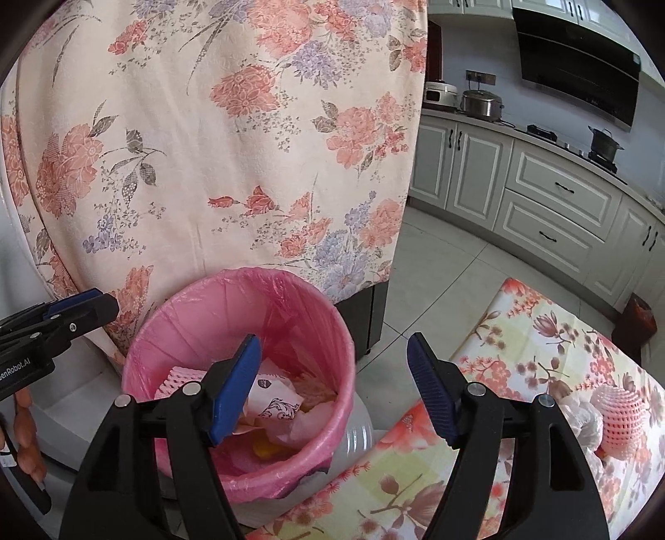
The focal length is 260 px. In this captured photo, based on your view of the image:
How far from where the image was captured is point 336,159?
0.40 metres

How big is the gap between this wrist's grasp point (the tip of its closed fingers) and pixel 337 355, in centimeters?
12.7

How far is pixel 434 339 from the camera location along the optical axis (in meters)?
1.01

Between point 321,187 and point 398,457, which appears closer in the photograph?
point 398,457

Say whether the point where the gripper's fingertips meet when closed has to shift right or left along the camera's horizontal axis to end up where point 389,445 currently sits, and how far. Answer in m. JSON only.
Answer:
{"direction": "right", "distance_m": 0.052}

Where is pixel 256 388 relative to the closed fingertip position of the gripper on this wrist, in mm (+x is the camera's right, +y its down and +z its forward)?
(-83, 84, 115)

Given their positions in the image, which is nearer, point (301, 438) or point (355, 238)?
point (301, 438)

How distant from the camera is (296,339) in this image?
1.123ft

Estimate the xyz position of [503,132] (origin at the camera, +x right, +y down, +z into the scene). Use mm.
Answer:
(974, -819, 1067)

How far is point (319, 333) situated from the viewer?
28.2 centimetres

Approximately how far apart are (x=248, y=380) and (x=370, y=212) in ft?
1.53

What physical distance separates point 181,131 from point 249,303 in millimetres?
232

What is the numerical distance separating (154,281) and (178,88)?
0.25 metres

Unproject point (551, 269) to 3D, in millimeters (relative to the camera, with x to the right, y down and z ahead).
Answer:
(1381, -33, 1197)

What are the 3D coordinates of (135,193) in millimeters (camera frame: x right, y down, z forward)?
(-234, -95, 224)

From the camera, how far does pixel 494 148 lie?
1171 millimetres

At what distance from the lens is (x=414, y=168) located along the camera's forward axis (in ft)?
5.60

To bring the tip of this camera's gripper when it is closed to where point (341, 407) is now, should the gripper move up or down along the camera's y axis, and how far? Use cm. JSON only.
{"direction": "down", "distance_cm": 5.9}

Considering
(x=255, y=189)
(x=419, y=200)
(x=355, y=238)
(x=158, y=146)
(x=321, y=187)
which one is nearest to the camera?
(x=158, y=146)

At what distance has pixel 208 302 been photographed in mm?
294

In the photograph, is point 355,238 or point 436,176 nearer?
point 355,238

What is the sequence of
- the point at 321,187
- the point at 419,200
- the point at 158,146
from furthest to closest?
the point at 419,200 → the point at 321,187 → the point at 158,146

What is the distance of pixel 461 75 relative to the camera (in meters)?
1.41

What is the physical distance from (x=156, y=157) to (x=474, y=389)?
0.34 meters

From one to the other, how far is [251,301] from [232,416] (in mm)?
244

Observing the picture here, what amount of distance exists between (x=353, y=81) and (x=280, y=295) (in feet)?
1.15

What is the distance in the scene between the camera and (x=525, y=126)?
1247mm
